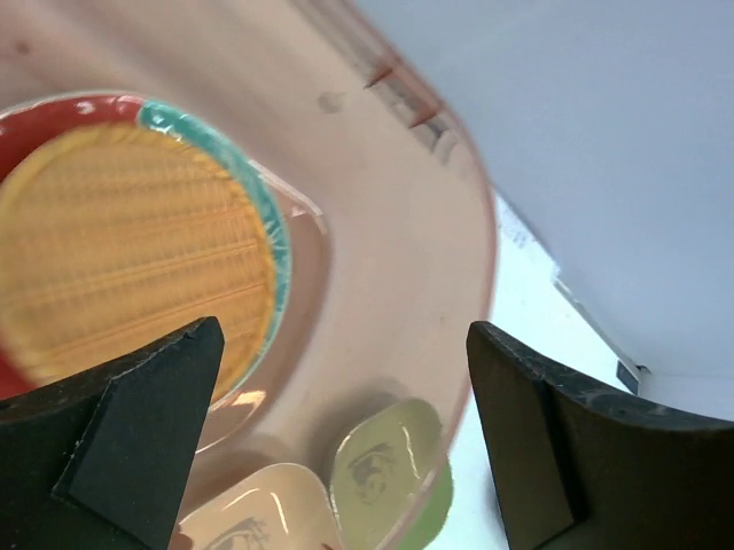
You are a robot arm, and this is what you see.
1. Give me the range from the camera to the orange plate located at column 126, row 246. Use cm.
It's about 27.7 cm away.
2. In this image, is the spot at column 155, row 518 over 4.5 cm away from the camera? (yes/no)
Yes
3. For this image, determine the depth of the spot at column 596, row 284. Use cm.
I'd say 73.0 cm.
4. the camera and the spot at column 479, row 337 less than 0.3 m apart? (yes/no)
Yes
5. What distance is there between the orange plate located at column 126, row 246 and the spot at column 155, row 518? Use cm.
Looks like 21.2 cm.
